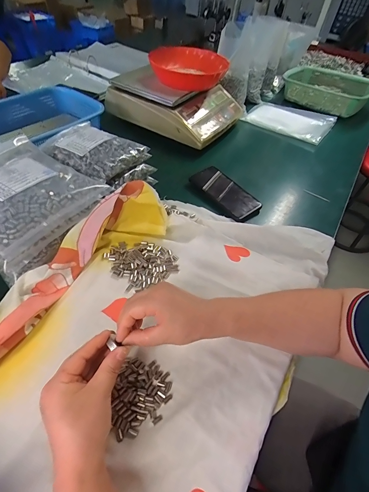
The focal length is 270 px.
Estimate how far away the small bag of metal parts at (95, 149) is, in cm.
52.6
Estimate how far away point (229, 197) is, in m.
0.579
